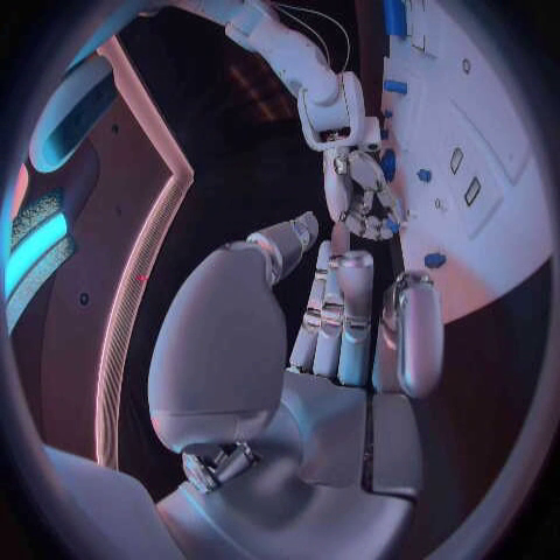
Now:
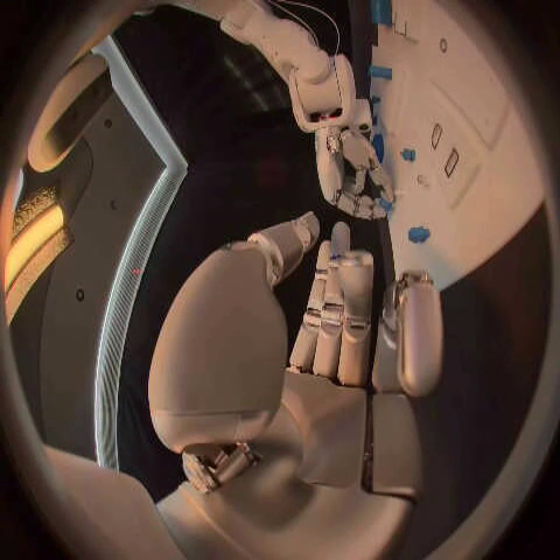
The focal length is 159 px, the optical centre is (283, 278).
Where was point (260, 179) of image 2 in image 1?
[267, 189]
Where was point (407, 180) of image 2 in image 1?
[422, 201]
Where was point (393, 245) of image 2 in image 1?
[405, 267]
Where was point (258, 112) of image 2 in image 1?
[264, 122]
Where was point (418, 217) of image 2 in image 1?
[433, 242]
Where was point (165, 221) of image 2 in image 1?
[170, 228]
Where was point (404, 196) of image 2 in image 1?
[417, 218]
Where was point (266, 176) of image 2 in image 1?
[273, 187]
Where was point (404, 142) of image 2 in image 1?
[419, 162]
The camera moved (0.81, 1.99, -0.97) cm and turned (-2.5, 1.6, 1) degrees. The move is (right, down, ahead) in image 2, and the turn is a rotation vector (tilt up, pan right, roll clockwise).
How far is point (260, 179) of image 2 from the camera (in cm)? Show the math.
Match in image 1: (267, 189)
Lens distortion: too large to triangulate
Depth by eye ≈ 98.8 cm
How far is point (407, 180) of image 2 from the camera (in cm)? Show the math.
Match in image 1: (422, 201)
Lens distortion: too large to triangulate
Depth by eye ≈ 18.8 cm
